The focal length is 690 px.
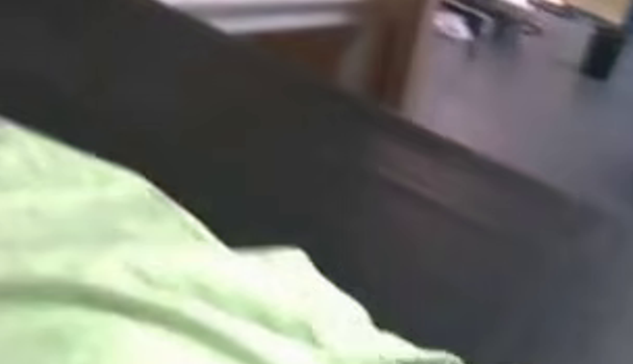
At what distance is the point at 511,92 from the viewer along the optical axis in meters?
3.807

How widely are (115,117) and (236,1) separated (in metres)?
0.428

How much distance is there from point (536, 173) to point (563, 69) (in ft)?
7.151

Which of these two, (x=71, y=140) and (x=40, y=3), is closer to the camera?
(x=71, y=140)

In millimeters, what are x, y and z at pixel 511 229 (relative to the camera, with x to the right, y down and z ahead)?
(125, 30, 427)

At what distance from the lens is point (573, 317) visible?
1.146 ft

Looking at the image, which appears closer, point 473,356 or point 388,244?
point 473,356

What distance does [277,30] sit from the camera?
95.6 cm

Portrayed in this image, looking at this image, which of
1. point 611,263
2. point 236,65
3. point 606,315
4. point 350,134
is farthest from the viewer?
point 236,65

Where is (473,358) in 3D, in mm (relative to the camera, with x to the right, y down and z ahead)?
(73, 82, 305)

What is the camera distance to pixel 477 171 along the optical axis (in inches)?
19.66

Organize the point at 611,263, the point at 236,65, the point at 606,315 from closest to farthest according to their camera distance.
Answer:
the point at 606,315 → the point at 611,263 → the point at 236,65

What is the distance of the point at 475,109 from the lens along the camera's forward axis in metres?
3.384

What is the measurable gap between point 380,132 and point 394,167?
2.42 inches

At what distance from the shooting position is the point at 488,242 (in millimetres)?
407

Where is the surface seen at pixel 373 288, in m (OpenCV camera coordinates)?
(0.029, 0.053, 0.341)

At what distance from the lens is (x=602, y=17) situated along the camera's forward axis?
6307 mm

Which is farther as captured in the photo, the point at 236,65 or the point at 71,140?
the point at 236,65

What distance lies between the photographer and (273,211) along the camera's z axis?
1.288ft

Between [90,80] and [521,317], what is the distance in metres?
0.329

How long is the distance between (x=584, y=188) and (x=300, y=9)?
2.152 m

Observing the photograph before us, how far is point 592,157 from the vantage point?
3170mm

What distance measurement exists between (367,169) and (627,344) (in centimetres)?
20.6
